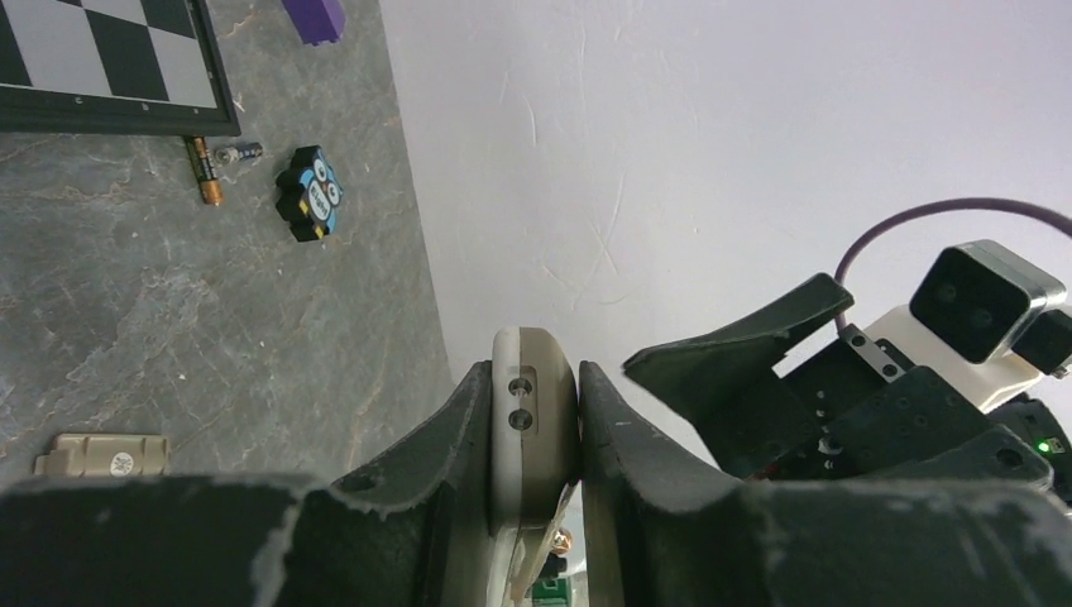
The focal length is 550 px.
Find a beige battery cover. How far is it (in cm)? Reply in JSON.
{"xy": [101, 453], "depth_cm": 23.4}
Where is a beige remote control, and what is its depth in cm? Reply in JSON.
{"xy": [532, 424], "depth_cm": 12.0}
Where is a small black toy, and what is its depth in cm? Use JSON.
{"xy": [309, 192], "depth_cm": 40.6}
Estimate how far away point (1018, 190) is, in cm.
69.7
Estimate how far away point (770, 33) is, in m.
0.676
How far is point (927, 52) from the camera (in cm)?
66.4
